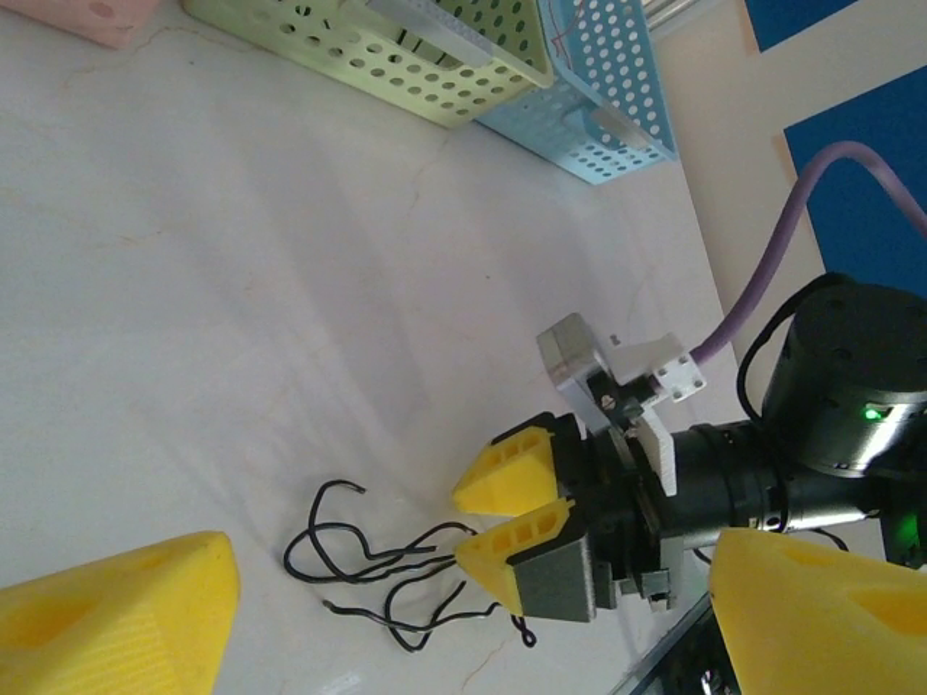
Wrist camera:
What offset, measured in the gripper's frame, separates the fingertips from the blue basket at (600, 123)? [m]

0.10 m right, 0.04 m up, 0.39 m forward.

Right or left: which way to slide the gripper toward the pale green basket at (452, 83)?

Left.

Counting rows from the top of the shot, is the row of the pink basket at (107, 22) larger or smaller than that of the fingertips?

Smaller.

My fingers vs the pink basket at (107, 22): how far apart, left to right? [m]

0.15 m left.

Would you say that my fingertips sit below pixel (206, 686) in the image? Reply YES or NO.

NO.

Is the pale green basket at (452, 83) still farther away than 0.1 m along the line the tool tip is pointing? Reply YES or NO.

YES.

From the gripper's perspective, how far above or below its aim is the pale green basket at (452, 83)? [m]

0.07 m up.

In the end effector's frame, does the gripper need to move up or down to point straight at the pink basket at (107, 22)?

Up.

